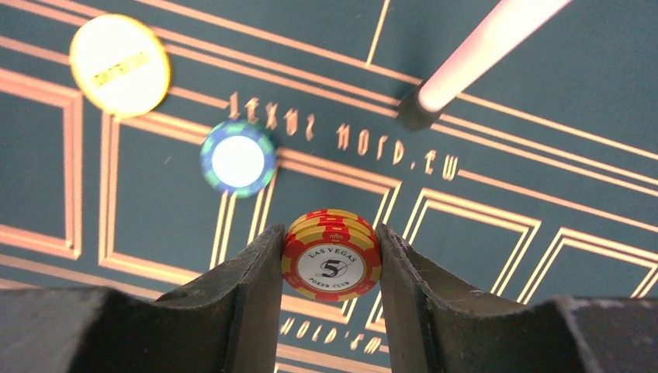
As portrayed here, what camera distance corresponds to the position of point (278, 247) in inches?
4.78

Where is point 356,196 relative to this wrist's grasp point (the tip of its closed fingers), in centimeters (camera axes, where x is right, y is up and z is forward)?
(1.4, 2.3, 5.1)

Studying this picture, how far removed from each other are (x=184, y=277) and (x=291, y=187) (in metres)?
0.099

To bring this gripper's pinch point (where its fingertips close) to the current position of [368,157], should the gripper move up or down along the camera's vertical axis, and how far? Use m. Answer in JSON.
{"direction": "up", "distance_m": 0.045}

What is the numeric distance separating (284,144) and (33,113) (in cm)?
13.9

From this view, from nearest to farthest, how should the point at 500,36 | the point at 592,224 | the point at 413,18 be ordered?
the point at 500,36 < the point at 413,18 < the point at 592,224

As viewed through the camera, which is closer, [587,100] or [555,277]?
[587,100]

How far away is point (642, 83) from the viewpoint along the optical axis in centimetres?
17.4

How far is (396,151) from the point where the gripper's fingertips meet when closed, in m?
0.073

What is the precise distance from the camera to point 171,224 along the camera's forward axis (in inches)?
8.20

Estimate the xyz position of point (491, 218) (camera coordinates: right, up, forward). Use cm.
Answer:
(9.5, -1.7, 20.4)

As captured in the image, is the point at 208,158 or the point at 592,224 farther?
the point at 592,224

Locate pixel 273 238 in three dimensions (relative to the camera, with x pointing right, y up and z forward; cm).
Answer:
(-2.2, -1.7, 12.1)

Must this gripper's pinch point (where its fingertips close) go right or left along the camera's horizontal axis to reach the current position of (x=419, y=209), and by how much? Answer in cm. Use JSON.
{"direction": "right", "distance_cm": 5.2}

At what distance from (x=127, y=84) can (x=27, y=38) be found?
5.3 cm

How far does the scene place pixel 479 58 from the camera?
4.43 inches

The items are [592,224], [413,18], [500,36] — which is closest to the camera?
[500,36]

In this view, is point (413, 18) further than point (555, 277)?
No

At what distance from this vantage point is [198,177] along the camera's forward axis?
19.6cm

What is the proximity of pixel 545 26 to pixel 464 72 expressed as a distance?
81 mm

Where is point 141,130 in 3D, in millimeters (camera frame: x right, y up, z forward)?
(-108, 34, 186)

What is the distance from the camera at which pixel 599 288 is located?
0.222 m

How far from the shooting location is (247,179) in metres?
0.185

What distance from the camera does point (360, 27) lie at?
16.6 cm

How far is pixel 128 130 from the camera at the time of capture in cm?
18.6

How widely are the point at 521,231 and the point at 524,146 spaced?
55 mm

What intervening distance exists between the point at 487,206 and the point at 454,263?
0.142 feet
